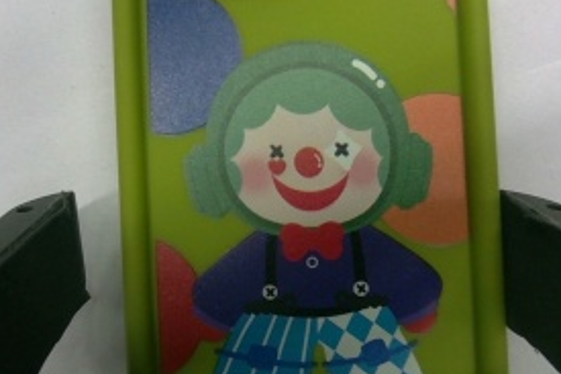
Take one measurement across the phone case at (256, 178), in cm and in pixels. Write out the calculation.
Physical span ~ 7.1 cm
Edges: (120, 184), (495, 168)
Span in the image = sqrt((495 - 120)**2 + (184 - 168)**2) = 375 px
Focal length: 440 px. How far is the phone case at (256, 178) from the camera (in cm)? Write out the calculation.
Depth = focal length * physical span / span in the image = 440 * 7.1 / 375 = 8.3 cm
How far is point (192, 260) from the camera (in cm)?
8.5
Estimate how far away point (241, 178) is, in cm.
8.3
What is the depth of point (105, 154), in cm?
10.2
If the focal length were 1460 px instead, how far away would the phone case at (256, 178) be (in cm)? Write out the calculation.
Depth = focal length * physical span / span in the image = 1460 * 7.1 / 375 = 27.6 cm
